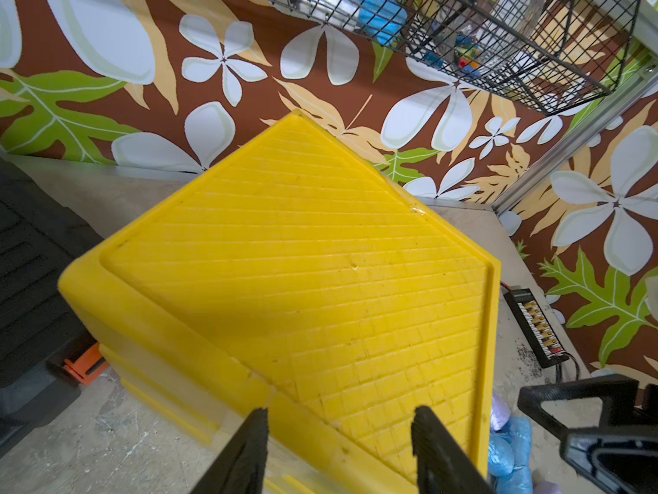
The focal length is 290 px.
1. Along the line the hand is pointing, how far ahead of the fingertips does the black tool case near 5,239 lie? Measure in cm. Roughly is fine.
15
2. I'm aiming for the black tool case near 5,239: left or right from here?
left
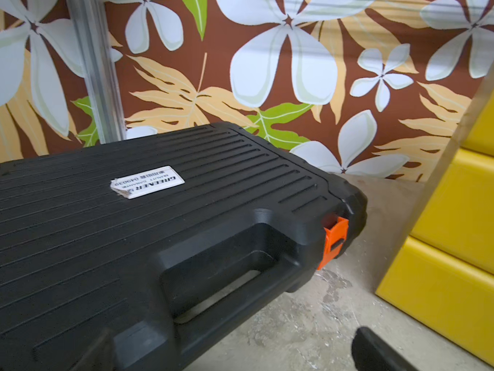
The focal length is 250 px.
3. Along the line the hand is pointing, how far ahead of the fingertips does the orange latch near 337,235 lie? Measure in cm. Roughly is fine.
13
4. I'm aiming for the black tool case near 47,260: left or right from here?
left
